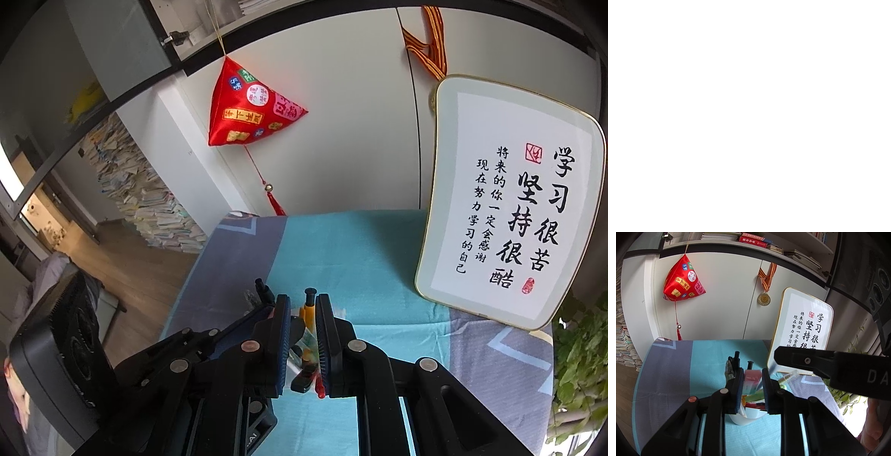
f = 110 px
Q1. Measure how far the red pouch at pixel column 684, row 282 and the medal at pixel column 764, row 299 are from each other.
A1. roughly 37.9 cm

Q2. Compute the norm of the vector from the cloth at pixel column 673, row 369 to point column 682, row 380.
A2. roughly 4.4 cm

Q3. Which is nearer to us in this shot, the medal at pixel column 764, row 299 or point column 696, row 403?
A3. point column 696, row 403

Q4. Tell me the distance from the viewpoint to the red pouch at pixel column 684, row 282.
A4. roughly 25.1 cm

